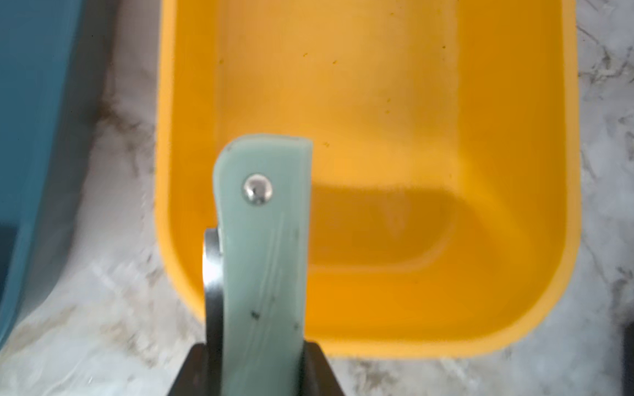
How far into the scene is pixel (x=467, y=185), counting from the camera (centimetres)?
22 centimetres
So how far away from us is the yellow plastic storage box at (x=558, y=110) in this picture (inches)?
6 inches
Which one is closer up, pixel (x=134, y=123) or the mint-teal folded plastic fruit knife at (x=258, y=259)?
The mint-teal folded plastic fruit knife at (x=258, y=259)
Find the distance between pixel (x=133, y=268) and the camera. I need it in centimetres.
19 centimetres
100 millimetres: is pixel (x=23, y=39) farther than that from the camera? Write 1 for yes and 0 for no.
1
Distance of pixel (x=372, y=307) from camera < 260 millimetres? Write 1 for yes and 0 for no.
1
